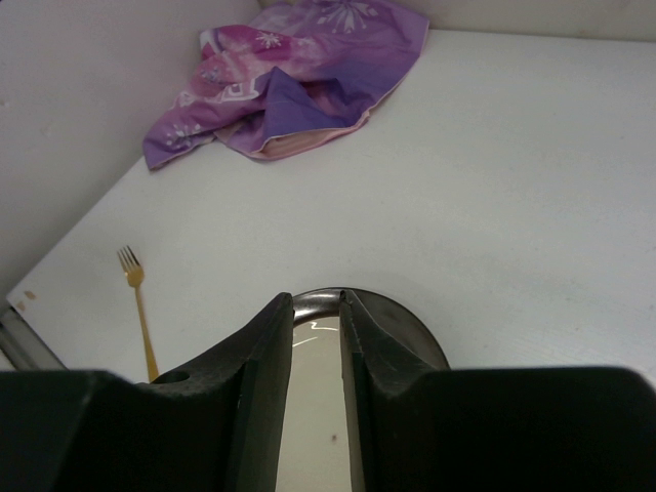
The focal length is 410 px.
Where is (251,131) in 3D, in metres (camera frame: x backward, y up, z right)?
(-0.608, 0.176, -0.118)

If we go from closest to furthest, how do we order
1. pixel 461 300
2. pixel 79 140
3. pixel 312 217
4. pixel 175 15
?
pixel 461 300, pixel 312 217, pixel 79 140, pixel 175 15

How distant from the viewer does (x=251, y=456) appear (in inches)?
3.15

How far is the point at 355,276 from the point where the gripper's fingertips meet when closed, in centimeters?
27.4

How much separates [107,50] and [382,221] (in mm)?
524

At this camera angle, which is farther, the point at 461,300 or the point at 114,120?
the point at 114,120

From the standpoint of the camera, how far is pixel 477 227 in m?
0.41

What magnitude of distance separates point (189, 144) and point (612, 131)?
57.0 centimetres

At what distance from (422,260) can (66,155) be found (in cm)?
57.3

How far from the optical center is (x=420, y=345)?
1.132ft

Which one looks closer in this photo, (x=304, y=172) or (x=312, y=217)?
(x=312, y=217)

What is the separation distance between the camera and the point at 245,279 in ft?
1.56

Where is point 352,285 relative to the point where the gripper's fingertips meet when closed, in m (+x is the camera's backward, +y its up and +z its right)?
(-0.268, -0.018, 0.028)

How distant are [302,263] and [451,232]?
0.16 meters

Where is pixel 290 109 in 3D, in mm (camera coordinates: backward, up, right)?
(-550, 190, -54)

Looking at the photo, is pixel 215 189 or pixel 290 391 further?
pixel 215 189

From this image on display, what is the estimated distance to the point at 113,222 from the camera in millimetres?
620

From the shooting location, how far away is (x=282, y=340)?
0.13m

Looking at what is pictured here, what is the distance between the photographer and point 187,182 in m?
0.61

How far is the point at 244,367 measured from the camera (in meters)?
0.08

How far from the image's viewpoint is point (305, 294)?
0.42m

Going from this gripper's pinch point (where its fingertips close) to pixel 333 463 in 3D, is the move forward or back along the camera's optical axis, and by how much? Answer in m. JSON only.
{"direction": "forward", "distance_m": 0.191}

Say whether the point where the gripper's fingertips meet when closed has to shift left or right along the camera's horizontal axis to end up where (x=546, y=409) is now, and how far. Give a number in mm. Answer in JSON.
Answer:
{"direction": "right", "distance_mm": 22}

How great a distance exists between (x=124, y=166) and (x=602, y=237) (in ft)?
2.31

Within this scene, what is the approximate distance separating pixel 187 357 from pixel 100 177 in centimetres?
40.4

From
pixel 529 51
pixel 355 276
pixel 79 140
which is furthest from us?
pixel 79 140

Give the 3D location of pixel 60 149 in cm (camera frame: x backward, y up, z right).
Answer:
(-61.7, 15.4, -41.4)
